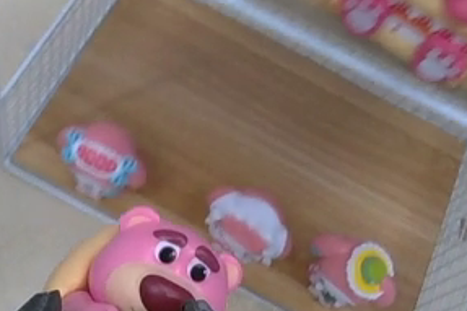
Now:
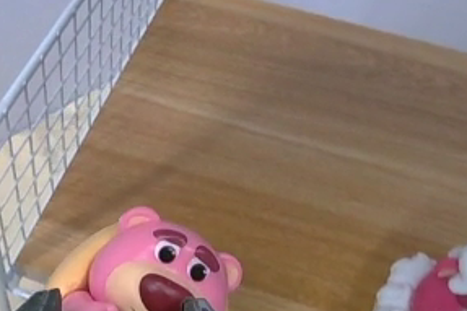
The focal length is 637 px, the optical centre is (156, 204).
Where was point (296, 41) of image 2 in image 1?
out of view
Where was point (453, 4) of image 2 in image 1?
out of view
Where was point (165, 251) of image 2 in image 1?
moved
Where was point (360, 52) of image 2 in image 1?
out of view
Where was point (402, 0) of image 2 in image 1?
out of view
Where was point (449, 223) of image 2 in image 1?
out of view
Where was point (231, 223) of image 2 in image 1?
out of view
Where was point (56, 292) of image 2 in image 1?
on the gripper
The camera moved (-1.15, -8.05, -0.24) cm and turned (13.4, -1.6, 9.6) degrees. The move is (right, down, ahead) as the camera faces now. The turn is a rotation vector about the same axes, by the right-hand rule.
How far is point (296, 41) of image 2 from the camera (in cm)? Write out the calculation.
In image 1: out of view, so can't triangulate
Depth by eye ~ 31.2 cm
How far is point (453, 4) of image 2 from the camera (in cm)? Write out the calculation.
In image 1: out of view, so can't triangulate
Depth by eye ~ 53.2 cm
